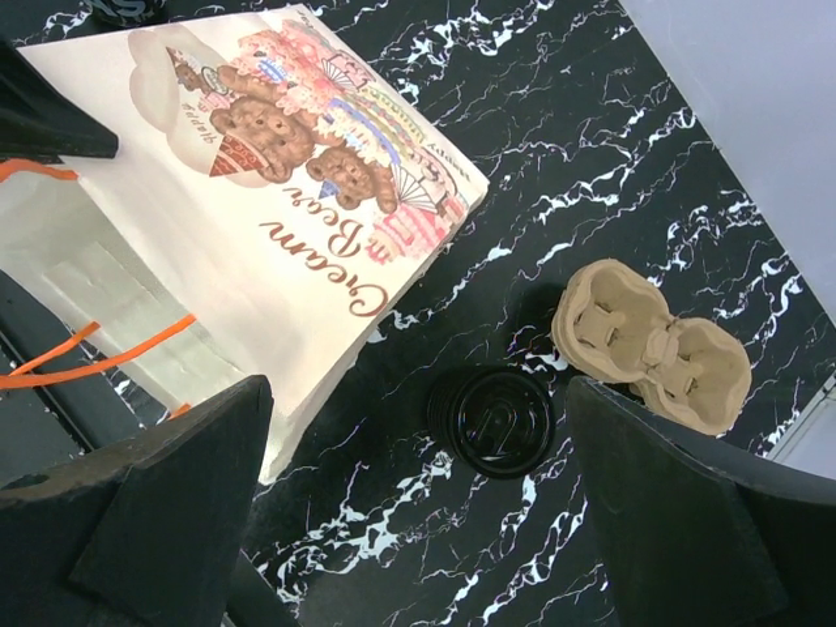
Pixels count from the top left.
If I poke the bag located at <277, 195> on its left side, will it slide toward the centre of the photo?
yes
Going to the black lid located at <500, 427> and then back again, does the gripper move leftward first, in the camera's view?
no
